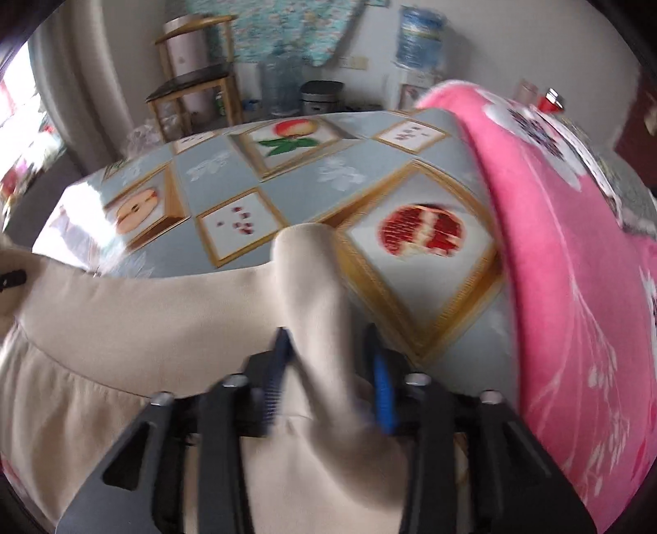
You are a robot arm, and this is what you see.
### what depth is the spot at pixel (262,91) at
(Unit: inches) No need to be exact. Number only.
48

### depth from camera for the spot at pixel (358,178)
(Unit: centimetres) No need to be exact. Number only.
22

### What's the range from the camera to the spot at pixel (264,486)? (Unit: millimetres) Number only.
82

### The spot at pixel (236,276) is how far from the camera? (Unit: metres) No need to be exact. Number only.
0.15

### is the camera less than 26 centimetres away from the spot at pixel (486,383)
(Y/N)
Y

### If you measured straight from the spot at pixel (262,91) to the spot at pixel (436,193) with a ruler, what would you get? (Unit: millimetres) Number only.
1554

